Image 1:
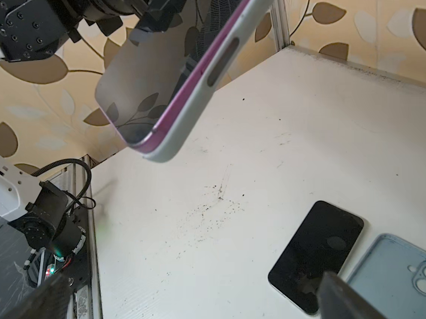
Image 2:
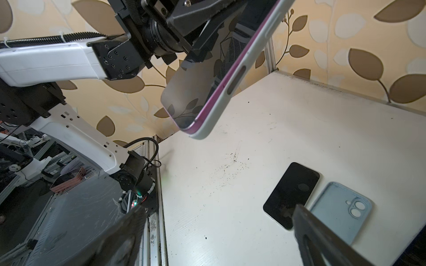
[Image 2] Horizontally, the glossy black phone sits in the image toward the right.
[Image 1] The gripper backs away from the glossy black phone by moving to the left.
